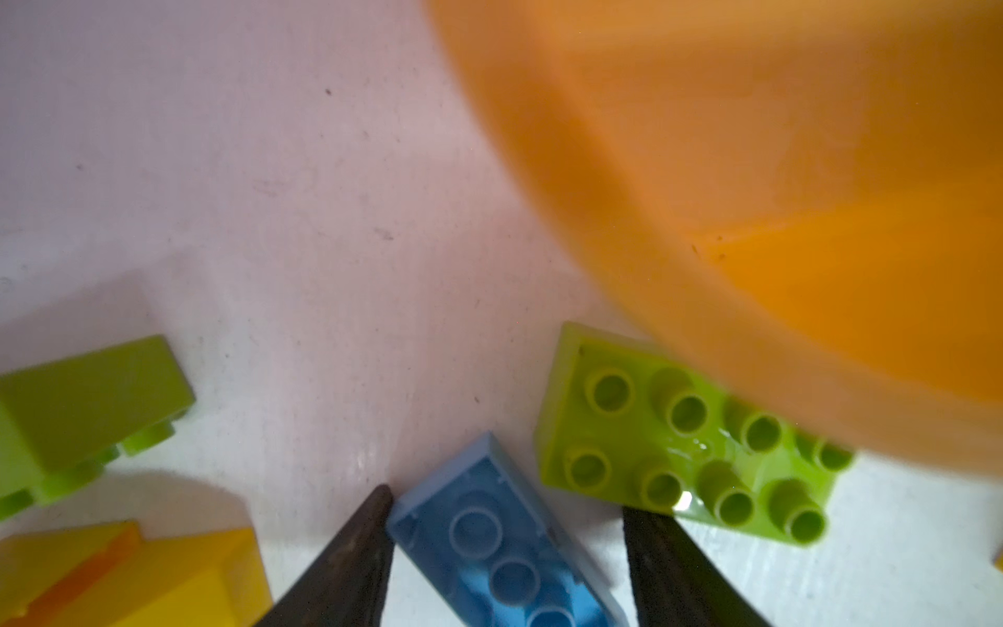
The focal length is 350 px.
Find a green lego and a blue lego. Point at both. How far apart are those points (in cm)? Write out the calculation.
Green lego: pixel (645, 438), depth: about 7.4 cm
Blue lego: pixel (475, 527), depth: about 8.3 cm
Offset in the image plane: about 4.3 cm
Depth offset = 8.3 - 7.4 = 0.9 cm
Straight-line distance = sqrt(offset in the image plane^2 + depth offset^2) = sqrt(4.3^2 + 0.9^2) = 4.4 cm
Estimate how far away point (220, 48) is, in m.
0.080
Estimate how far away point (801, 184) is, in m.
0.082
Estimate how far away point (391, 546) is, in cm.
9.0
